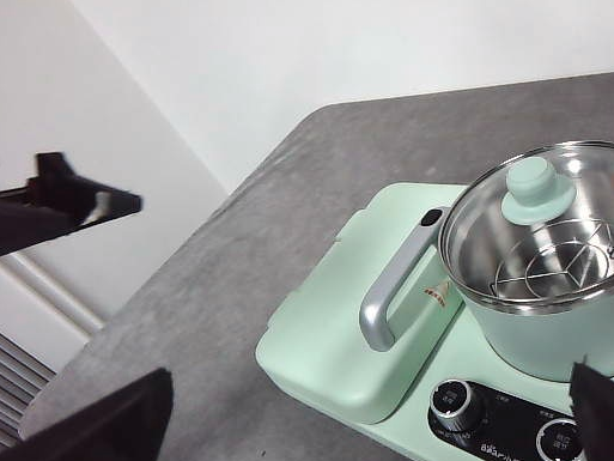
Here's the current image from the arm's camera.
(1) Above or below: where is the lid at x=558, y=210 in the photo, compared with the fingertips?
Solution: above
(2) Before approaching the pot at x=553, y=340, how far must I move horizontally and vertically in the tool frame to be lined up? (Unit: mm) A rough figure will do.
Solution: 117 right; 106 down
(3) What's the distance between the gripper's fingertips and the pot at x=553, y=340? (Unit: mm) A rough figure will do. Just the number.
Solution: 255
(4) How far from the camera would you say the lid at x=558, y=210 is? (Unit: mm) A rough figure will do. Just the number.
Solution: 347
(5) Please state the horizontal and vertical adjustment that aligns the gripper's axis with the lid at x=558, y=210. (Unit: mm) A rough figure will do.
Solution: 120 right; 27 down
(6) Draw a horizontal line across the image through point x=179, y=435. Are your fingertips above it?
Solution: yes
